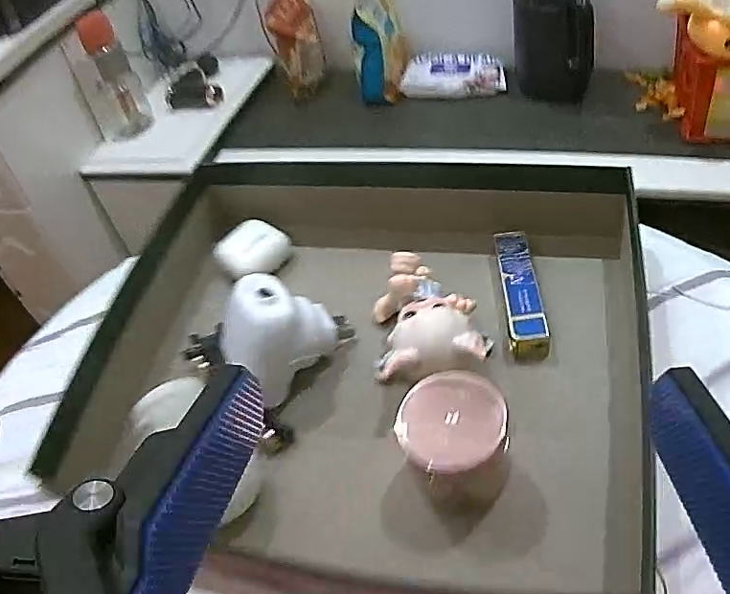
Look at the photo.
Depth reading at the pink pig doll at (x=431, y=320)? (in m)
0.269m
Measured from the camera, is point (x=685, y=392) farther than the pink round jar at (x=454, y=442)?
no
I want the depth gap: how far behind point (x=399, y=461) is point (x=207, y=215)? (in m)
0.115m
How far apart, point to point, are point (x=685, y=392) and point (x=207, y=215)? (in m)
0.350m
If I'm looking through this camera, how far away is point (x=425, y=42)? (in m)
1.082m
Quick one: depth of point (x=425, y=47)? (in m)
1.090m
